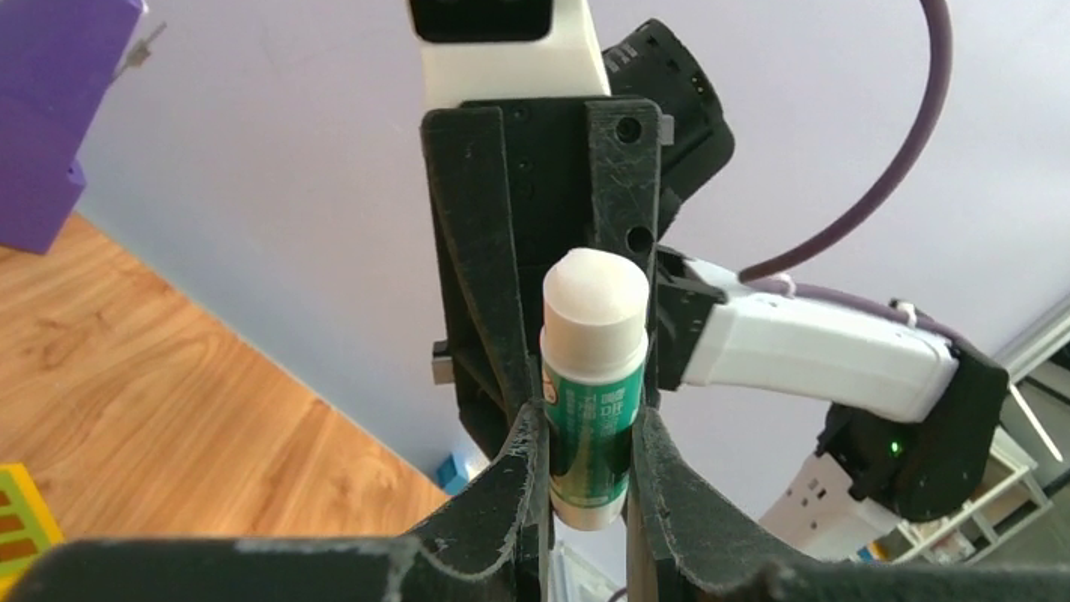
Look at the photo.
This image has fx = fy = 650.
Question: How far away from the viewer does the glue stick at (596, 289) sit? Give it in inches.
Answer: 4.2

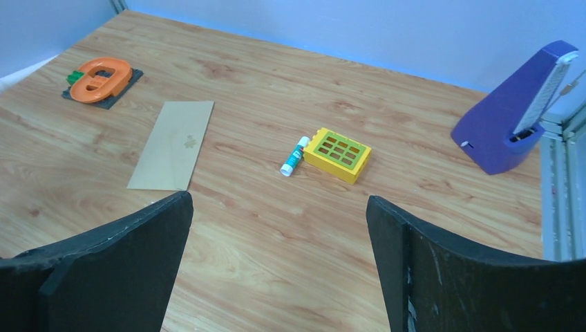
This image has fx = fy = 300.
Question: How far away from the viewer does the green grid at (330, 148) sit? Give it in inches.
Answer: 19.9

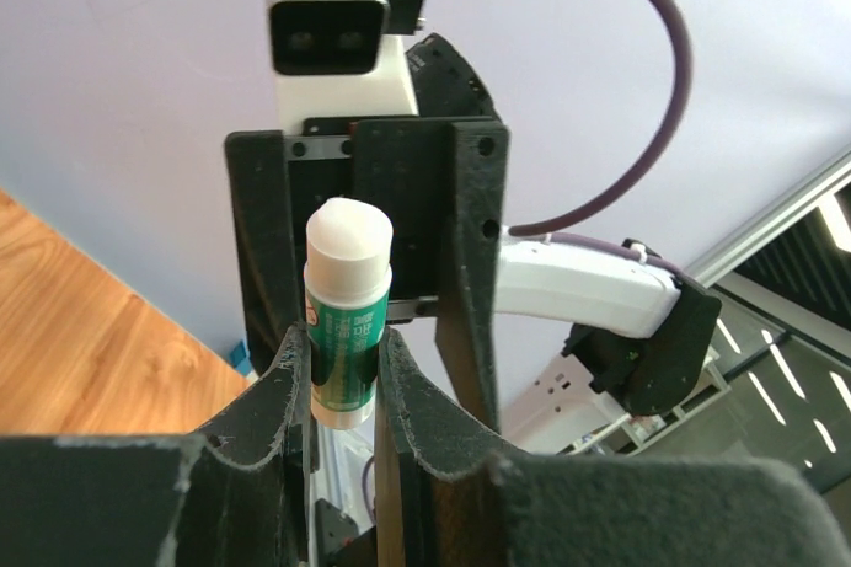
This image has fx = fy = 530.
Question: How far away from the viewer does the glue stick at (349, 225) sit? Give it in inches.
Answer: 4.3

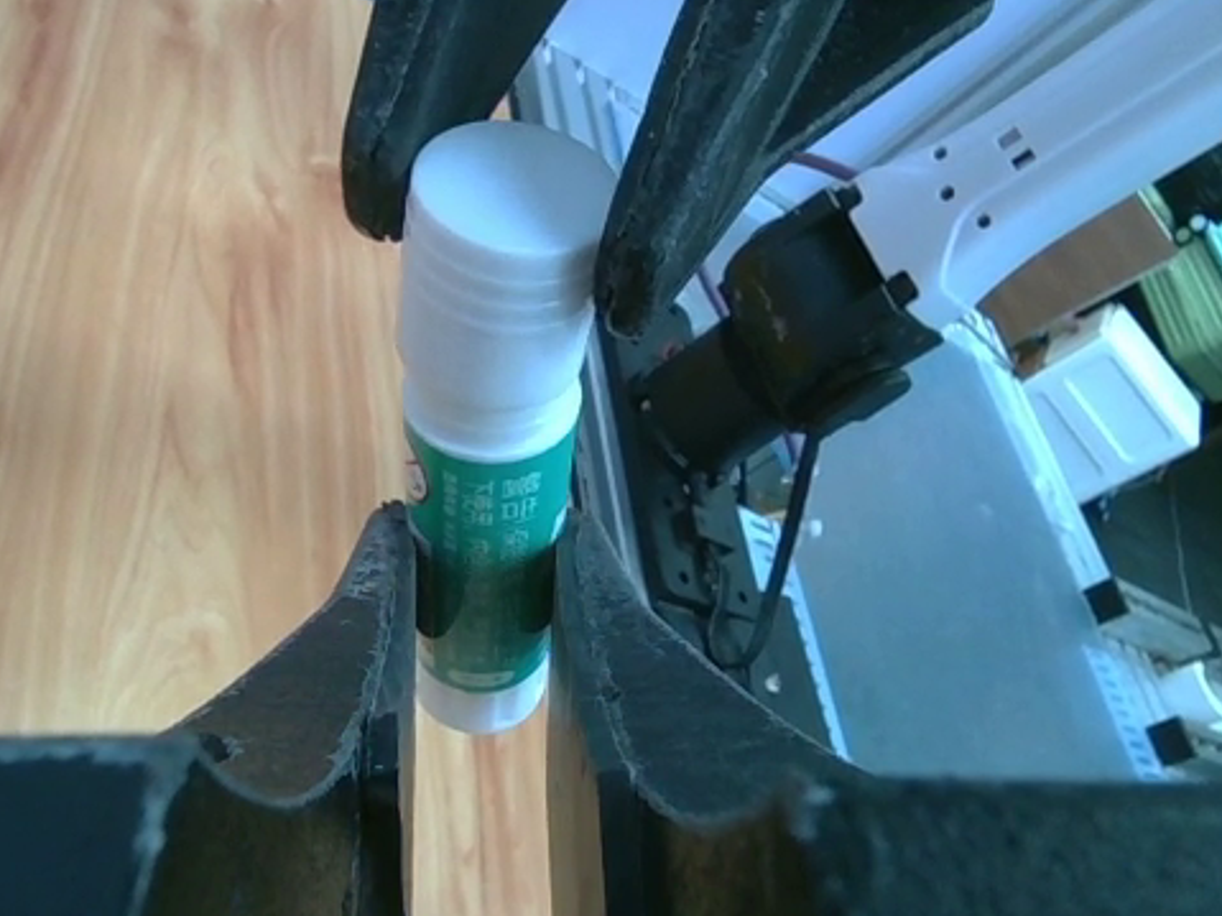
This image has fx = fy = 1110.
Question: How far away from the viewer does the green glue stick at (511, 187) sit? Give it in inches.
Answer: 3.9

